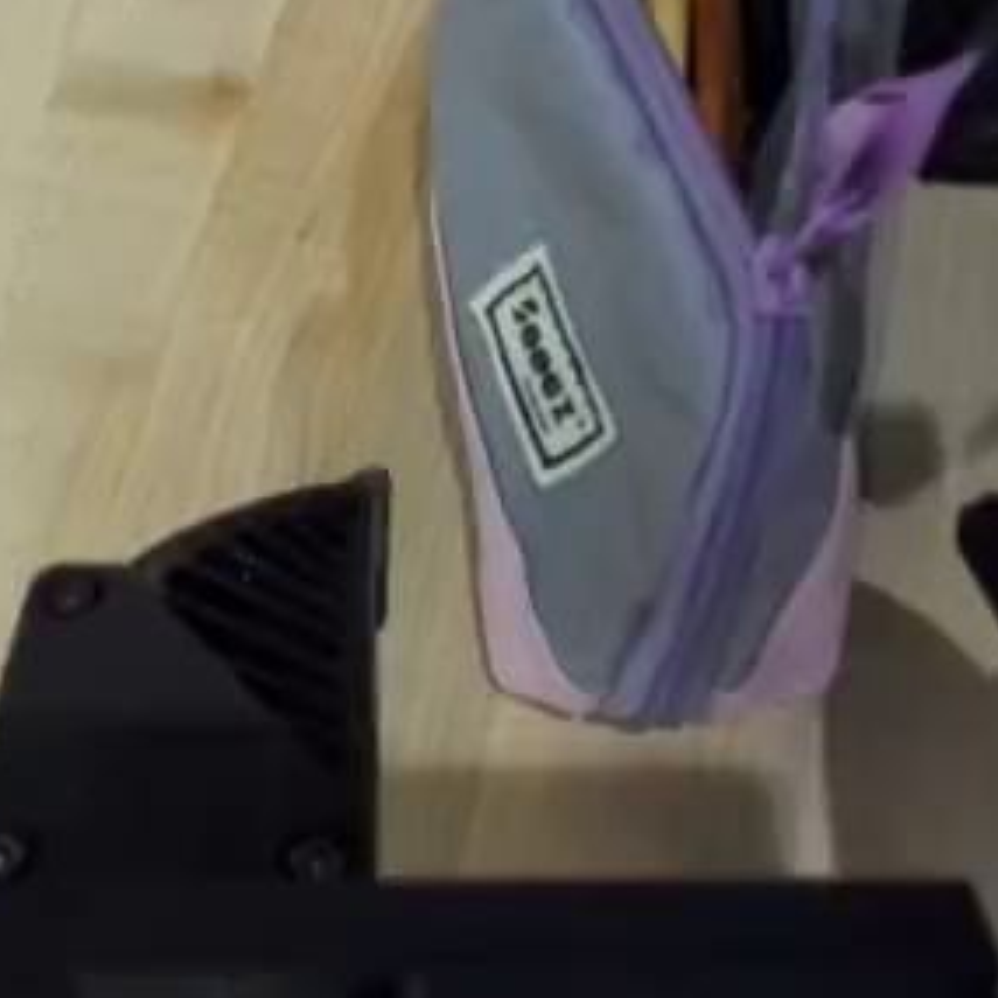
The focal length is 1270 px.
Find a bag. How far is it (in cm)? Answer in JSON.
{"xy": [656, 288], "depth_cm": 20.4}
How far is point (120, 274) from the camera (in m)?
0.294
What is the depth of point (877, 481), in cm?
28.4
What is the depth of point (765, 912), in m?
0.115
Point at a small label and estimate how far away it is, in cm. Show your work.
Pixel: (555, 397)
Endpoints: (504, 271), (580, 466)
Size in the image = √((580 - 504)² + (466 - 271)²) = 209 px
Physical size ≈ 3.9 cm
Distance = focal length · physical size / size in the image = 1270 · 3.9 / 209 = 23.7 cm
